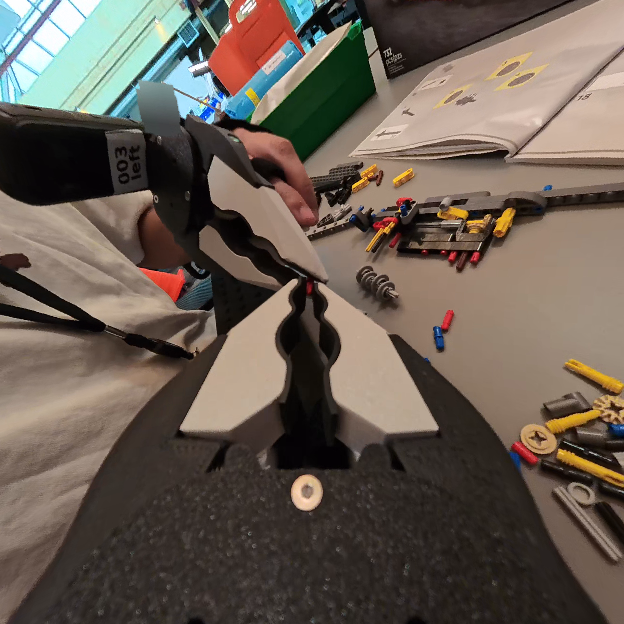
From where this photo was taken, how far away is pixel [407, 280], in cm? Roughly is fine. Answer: Approx. 22 centimeters
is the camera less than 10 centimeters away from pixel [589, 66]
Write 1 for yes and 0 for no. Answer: 0
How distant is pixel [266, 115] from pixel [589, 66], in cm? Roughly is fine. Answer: Approx. 43 centimeters
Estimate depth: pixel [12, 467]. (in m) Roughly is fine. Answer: Approx. 0.14 meters
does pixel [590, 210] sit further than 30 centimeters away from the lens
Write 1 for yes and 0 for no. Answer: 0
